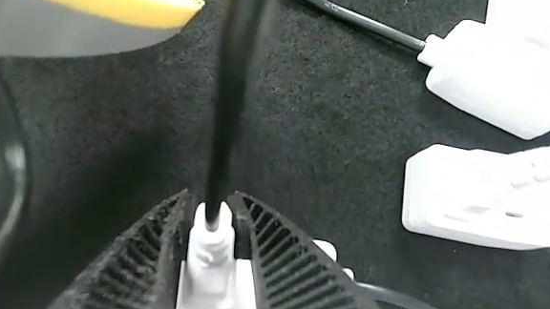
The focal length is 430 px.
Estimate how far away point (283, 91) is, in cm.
17.0
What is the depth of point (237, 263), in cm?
12.5
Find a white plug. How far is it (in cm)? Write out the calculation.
Location: (494, 75)
Opposite edges: (475, 115), (511, 36)
Apparent size = √((511 - 475)² + (115 - 36)²) = 87 px
Real size ≈ 3.3 cm
Depth = focal length · real size / apparent size = 430 · 3.3 / 87 = 16.3 cm
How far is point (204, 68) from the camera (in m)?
0.169
